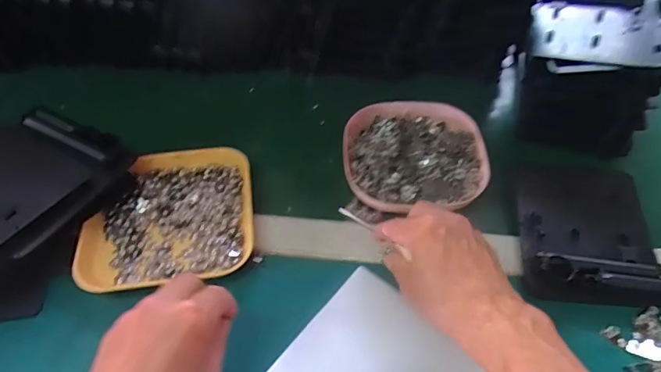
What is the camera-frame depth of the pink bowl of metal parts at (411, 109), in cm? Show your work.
Edges: (343, 157), (488, 157)
Actual span parallel to the image plane ≈ 14.7 cm
Span in the image = 488 − 343 = 145 px
Focal length ≈ 470 px
Distance = focal length × actual span / span in the image = 470 × 14.7 / 145 = 47.6 cm
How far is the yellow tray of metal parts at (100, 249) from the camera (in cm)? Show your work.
Edges: (78, 235), (255, 235)
Actual span parallel to the image plane ≈ 16.2 cm
Span in the image = 255 − 78 = 177 px
Distance = focal length × actual span / span in the image = 470 × 16.2 / 177 = 43.0 cm
